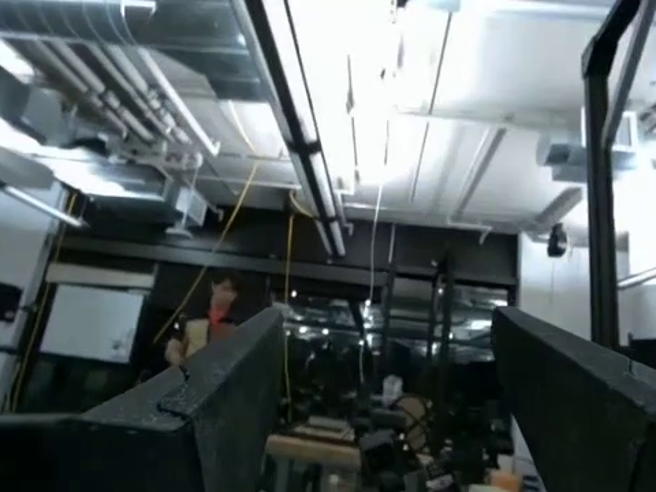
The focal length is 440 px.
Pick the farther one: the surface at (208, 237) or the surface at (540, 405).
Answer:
the surface at (208, 237)
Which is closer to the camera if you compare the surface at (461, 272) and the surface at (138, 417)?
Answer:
the surface at (138, 417)
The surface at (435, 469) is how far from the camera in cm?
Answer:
63.7 centimeters
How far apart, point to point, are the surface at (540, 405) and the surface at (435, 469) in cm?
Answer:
63.9 centimeters
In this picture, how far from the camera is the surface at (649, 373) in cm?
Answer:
6.7 centimeters
